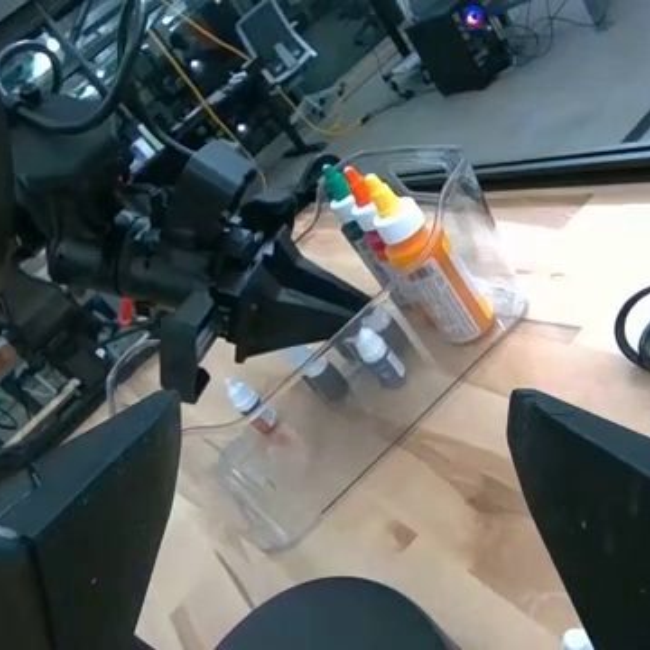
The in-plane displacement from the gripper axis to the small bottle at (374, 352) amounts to 0.03 metres to the right and 0.09 metres down.
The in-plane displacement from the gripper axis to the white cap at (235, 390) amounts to 0.06 metres to the left and 0.14 metres down.
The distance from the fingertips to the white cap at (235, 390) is 0.33 metres.
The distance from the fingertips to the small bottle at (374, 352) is 0.26 metres.
